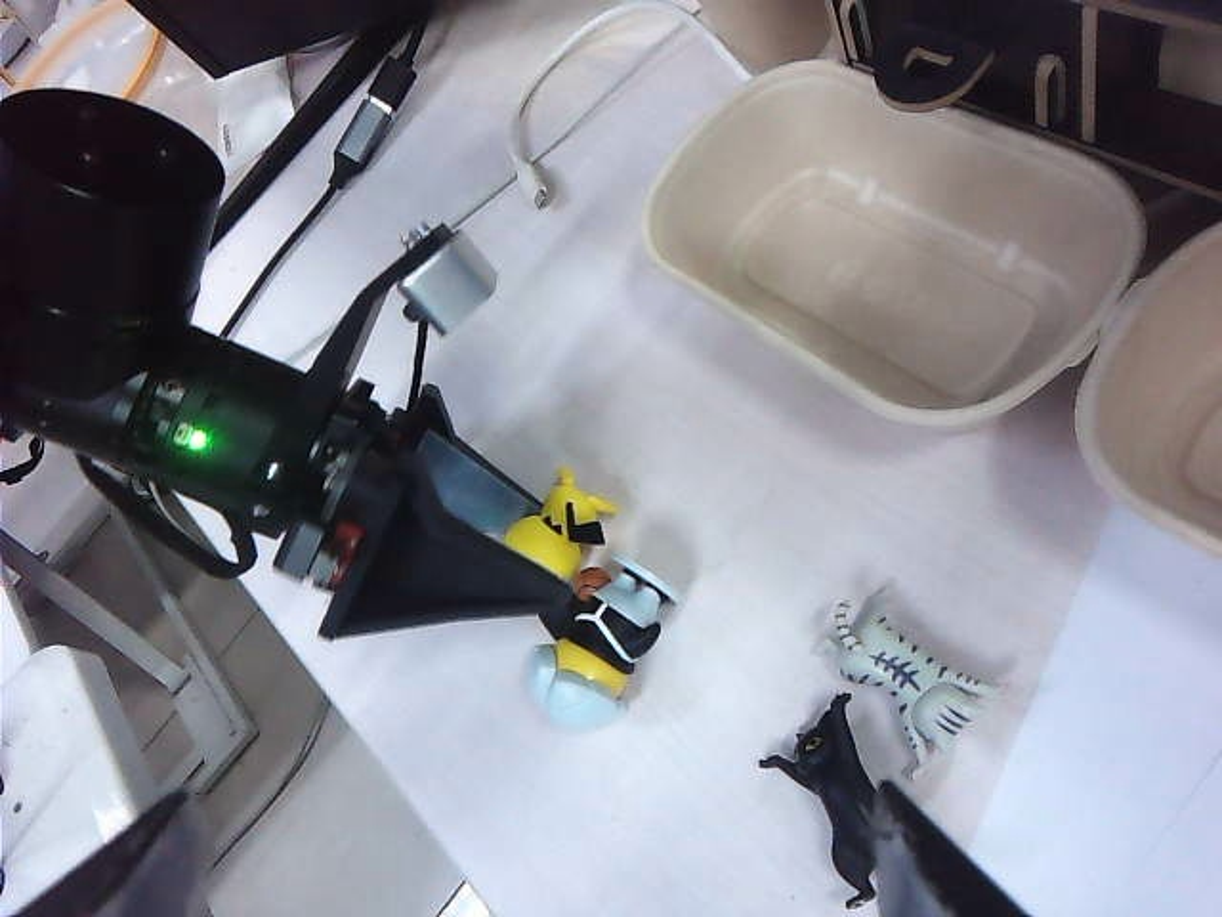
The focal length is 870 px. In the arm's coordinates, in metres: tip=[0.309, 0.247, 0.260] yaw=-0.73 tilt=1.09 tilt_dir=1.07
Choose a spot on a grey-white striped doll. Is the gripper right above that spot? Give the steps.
Grey-white striped doll: pixel (902, 679)
Spot straight below the gripper: (881, 883)
Gap right in the image ≈ 0.017 m
Gap up in the image ≈ 0.061 m
Image right, in the arm's axes = (cos(yaw), sin(yaw)) = (cos(-0.73), sin(-0.73)) = (0.745, -0.667)
Image up, in the arm's axes = (-sin(yaw), cos(yaw)) = (0.667, 0.745)
Move = gap right · image right + gap up · image up = 0.017 · (0.745, -0.667) + 0.061 · (0.667, 0.745) = (0.053, 0.034) m
New position = tip + move = (0.309, 0.247) + (0.053, 0.034) = (0.362, 0.281) m
Distance to move = √(0.053² + 0.034²) = 0.063 m
Lined up (within 0.02 m)? 0.063 ≥ 0.02, so no
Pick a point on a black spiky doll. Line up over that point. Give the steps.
Black spiky doll: pixel (841, 784)
Spot straight below the gripper: (881, 883)
Gap right in the image ≈ -0.006 m
Gap up in the image ≈ 0.028 m
Image right, in the arm's axes = (cos(yaw), sin(yaw)) = (cos(-0.73), sin(-0.73)) = (0.745, -0.667)
Image up, in the arm's axes = (-sin(yaw), cos(yaw)) = (0.667, 0.745)
Move = gap right · image right + gap up · image up = -0.006 · (0.745, -0.667) + 0.028 · (0.667, 0.745) = (0.014, 0.025) m
New position = tip + move = (0.309, 0.247) + (0.014, 0.025) = (0.323, 0.272) m
Distance to move = √(0.014² + 0.025²) = 0.029 m
Lined up before the move (within 0.02 m)? 0.029 ≥ 0.02, so no
